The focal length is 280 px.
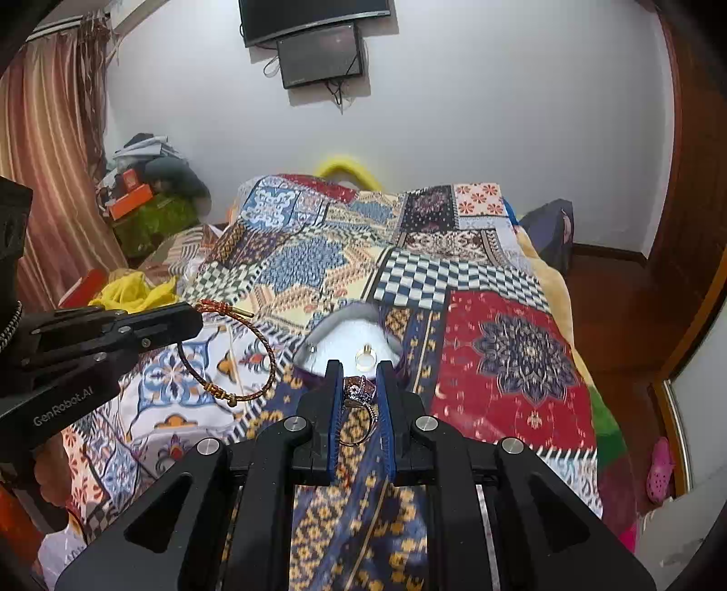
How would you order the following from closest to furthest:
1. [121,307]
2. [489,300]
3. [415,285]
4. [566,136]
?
[489,300] < [415,285] < [121,307] < [566,136]

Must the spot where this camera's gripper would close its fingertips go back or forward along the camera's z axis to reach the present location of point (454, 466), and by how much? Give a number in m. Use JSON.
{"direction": "back", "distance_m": 0.069}

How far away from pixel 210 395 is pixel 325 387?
21.3cm

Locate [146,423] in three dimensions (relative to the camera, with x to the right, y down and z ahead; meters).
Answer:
(-0.196, 0.116, 0.191)

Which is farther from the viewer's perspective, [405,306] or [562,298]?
[562,298]

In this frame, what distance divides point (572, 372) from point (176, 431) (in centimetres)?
37.7

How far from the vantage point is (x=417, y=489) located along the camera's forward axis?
158mm

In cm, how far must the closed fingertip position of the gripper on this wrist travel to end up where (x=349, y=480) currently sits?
10.5

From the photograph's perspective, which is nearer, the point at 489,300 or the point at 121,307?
the point at 489,300

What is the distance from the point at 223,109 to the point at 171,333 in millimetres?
1654

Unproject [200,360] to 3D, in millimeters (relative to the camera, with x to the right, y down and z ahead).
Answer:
(-169, 66, 271)

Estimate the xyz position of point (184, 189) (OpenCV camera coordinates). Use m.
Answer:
(-1.057, -0.692, 1.418)

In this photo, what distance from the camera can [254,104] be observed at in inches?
45.84

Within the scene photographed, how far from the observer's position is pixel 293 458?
0.067 m

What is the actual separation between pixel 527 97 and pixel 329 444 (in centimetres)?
153.2

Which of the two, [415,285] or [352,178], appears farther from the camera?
[352,178]

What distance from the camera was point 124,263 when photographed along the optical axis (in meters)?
1.416

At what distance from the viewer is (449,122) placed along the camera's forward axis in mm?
1081

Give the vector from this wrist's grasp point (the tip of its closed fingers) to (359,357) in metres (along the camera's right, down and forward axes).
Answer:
(0.003, 0.015, 0.121)

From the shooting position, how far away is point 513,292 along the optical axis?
34.6 cm

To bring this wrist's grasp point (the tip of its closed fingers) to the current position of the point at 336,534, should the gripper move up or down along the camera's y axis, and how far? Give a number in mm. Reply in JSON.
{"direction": "down", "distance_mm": 122}

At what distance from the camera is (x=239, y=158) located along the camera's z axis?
138.5 centimetres

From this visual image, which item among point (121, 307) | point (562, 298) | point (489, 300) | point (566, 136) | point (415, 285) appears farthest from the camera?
point (566, 136)

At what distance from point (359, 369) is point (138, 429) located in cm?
22.4

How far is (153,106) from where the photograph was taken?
3.765 feet

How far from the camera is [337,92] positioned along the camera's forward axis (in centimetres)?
108.2

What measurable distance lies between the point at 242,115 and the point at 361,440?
1633 mm
